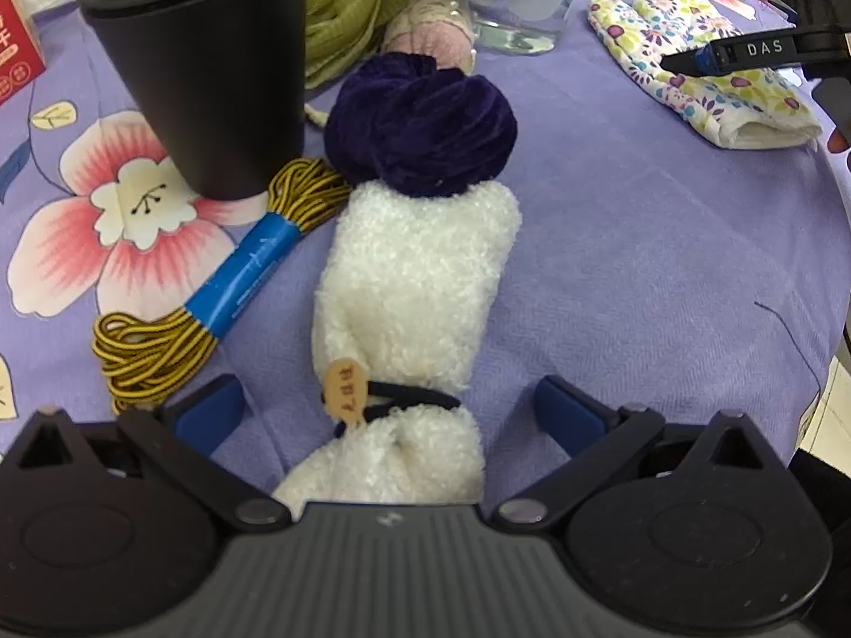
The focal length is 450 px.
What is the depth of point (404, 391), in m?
0.12
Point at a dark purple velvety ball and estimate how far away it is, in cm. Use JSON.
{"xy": [422, 123], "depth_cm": 14.6}
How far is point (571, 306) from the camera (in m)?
0.16
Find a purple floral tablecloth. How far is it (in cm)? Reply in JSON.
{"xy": [621, 232], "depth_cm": 17.8}
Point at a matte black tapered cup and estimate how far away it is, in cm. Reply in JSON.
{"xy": [199, 34], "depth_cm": 11.4}
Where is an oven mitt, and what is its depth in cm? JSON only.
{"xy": [723, 111], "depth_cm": 19.8}
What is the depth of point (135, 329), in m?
0.14
